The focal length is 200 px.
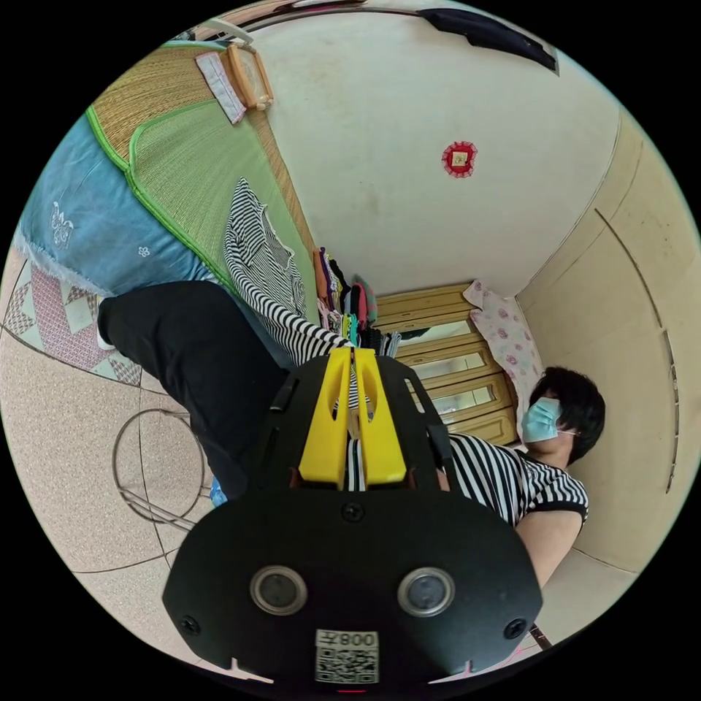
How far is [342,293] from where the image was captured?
148.0 cm

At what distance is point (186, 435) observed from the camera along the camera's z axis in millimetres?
746

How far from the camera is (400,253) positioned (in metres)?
1.910

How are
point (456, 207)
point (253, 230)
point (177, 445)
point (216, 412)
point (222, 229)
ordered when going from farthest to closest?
point (456, 207)
point (177, 445)
point (253, 230)
point (222, 229)
point (216, 412)

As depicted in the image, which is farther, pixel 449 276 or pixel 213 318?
pixel 449 276

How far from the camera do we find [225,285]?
417 mm

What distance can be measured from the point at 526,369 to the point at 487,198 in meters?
1.916

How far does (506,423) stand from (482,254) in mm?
1993

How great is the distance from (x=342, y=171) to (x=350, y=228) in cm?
52.4

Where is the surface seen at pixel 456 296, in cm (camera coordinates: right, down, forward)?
(136.5, -76.8, 242.8)

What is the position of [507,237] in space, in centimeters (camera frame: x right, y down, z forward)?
(173.8, -131.6, 167.1)

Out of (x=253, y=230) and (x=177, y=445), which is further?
(x=177, y=445)

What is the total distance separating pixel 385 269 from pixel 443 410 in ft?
5.551

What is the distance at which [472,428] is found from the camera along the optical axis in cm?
196.6

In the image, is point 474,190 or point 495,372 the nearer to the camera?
point 474,190

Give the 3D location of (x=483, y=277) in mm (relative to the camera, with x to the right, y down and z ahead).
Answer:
(1830, -1088, 2419)

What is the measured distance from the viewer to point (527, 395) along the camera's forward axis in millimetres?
1814

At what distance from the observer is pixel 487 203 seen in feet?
4.197

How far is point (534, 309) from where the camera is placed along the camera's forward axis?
2.613m

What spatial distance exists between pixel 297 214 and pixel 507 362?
256.2 cm

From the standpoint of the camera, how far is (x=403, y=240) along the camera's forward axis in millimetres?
1736

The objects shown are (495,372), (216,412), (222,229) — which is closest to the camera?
(216,412)

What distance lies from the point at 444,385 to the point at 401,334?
2.564 ft
